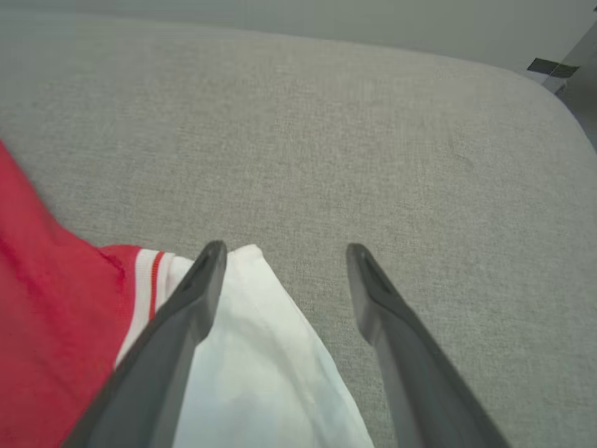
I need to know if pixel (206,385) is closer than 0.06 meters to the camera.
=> no
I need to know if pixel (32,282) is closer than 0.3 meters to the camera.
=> yes
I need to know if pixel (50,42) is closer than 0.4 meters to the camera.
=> yes
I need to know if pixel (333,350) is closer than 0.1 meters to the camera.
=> no
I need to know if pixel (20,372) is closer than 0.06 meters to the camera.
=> no
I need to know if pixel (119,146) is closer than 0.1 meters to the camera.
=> no
